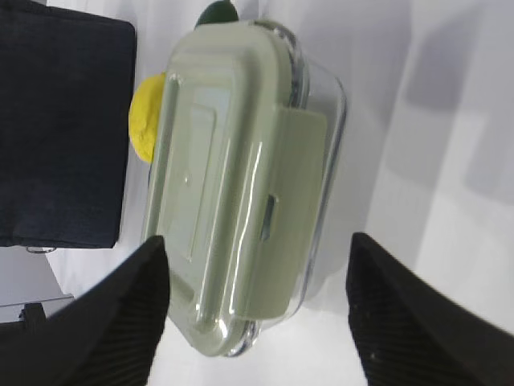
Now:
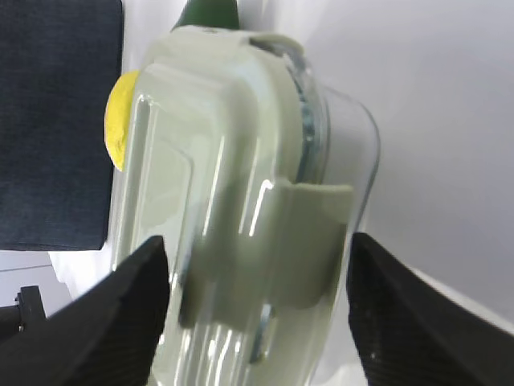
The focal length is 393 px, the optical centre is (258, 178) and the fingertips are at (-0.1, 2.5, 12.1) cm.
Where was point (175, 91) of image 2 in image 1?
[202, 65]
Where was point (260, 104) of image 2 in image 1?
[264, 61]
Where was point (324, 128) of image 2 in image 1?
[306, 81]
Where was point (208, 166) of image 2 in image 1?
[228, 112]
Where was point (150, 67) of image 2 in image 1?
[180, 54]
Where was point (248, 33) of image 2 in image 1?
[253, 19]
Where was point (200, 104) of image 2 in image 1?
[221, 69]
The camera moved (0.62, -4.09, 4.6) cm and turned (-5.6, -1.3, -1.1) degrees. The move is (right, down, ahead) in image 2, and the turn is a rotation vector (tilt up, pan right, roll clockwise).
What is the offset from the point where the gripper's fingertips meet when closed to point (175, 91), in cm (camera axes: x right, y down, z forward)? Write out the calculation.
Same point in image 1: (202, 65)
Lens distortion: small
With the camera's turn undone = (202, 65) rotated by (5.6, 1.3, 1.1) degrees = (212, 21)
Disparity in y = 21 - 91 = -70 px
Pixels from centre = 21 - 178 = -157 px
Depth = (focal length * move down - pixels from centre * move ahead) / disparity = (393 * (-4.09) - (-157) * 4.6) / (-70) = (-1607.37 - (-722.2)) / (-70) = -885.17 / (-70) = 12.6 cm
Right of the camera = (x - centre x) * depth / focal length = (175 - 258) * 12.6 / 393 = -2.7 cm
Down from the camera = (y - centre y) * depth / focal length = (91 - 178) * 12.6 / 393 = -2.8 cm
Offset = (right, down, depth) - fingertips = (-2.7, -2.8, 12.6) - (-0.1, 2.5, 12.1) = (-2.6, -5.3, 0.5) cm
If I closed now, would that point be between the fingertips? no
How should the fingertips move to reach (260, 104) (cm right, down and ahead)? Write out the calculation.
Same point in image 1: (264, 61)
Lens distortion: small
With the camera's turn undone = (264, 61) rotated by (5.6, 1.3, 1.1) degrees = (276, 18)
Disparity in y = 18 - 104 = -86 px
Pixels from centre = 18 - 178 = -160 px
Depth = (focal length * move down - pixels from centre * move ahead) / disparity = (393 * (-4.09) - (-160) * 4.6) / (-86) = (-1607.37 - (-736)) / (-86) = -871.37 / (-86) = 10.1 cm
Right of the camera = (x - centre x) * depth / focal length = (260 - 258) * 10.1 / 393 = 0.1 cm
Down from the camera = (y - centre y) * depth / focal length = (104 - 178) * 10.1 / 393 = -1.9 cm
Offset = (right, down, depth) - fingertips = (0.1, -1.9, 10.1) - (-0.1, 2.5, 12.1) = (0.2, -4.4, -2.0) cm
If I closed now, would that point be between the fingertips? no
